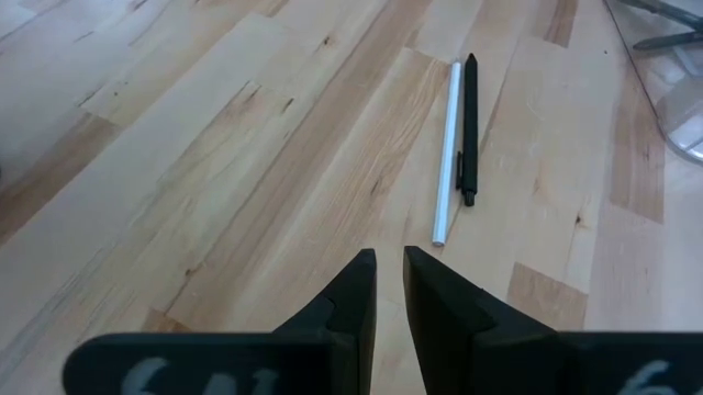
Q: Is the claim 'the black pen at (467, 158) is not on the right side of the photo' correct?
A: no
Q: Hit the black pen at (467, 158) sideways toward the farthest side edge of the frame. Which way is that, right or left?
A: left
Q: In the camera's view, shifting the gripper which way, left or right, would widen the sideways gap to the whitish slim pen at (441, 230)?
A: left
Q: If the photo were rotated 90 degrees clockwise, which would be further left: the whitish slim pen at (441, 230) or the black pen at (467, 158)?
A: the whitish slim pen
